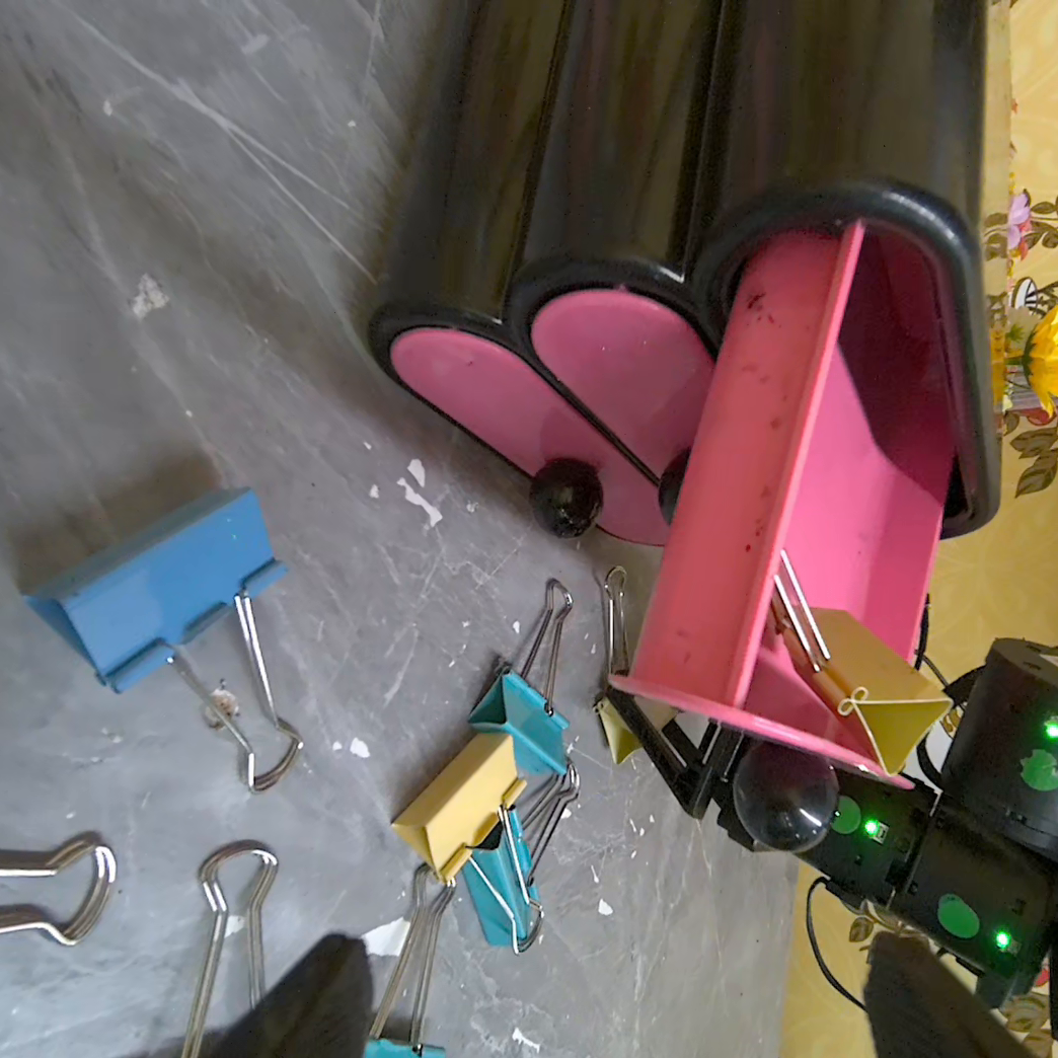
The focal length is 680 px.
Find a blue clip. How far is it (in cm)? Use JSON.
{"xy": [161, 585], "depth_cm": 16.4}
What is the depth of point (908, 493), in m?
0.288
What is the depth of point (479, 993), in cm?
28.8
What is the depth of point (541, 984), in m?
0.324
